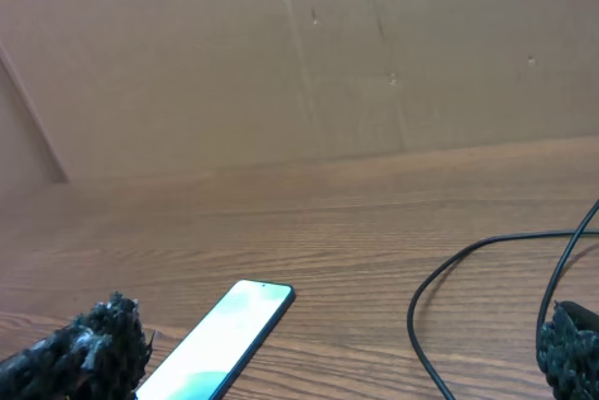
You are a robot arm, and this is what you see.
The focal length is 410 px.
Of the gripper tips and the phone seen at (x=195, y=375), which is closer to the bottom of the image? The phone seen at (x=195, y=375) is nearer the bottom of the image than the gripper tips.
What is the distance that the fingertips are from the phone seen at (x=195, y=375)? Measured at the fingertips, my distance to the phone seen at (x=195, y=375) is 0.30 meters.
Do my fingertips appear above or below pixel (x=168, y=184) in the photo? The fingertips appear below pixel (x=168, y=184) in the photo.
